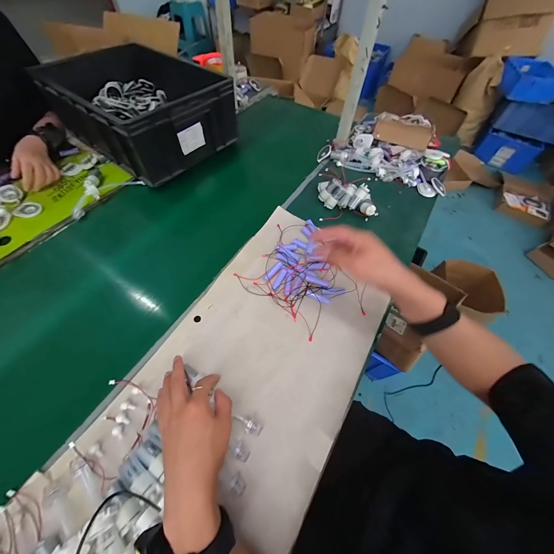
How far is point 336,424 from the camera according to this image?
1.263 ft

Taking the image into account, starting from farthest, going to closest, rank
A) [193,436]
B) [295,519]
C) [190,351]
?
[190,351]
[295,519]
[193,436]

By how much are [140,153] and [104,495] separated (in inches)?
25.70

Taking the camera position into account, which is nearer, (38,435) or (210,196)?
(38,435)

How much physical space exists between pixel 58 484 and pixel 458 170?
300.3 cm

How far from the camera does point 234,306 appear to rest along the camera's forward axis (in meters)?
0.487

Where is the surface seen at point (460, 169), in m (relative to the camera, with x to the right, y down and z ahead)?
(1.672, -0.983, 2.190)

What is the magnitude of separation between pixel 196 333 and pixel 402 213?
605 mm

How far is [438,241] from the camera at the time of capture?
6.318 ft

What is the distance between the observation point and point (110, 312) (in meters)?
0.620

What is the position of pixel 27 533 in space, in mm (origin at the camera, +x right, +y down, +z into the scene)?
(-326, 336, 315)

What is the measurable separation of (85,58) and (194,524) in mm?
1199

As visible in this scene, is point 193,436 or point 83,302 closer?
point 193,436

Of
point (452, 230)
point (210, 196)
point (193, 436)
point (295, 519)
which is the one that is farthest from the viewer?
point (452, 230)

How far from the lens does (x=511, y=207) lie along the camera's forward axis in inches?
76.25

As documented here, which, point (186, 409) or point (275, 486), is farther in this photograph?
point (275, 486)

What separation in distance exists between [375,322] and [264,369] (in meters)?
0.239

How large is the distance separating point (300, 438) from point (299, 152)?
3.559 ft

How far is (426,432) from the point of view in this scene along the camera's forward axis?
3.668 ft

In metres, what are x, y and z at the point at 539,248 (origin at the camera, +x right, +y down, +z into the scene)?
(1.782, -0.192, 1.630)

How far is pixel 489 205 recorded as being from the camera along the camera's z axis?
2002 millimetres

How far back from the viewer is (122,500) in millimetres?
318

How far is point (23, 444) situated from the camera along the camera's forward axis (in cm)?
43.2
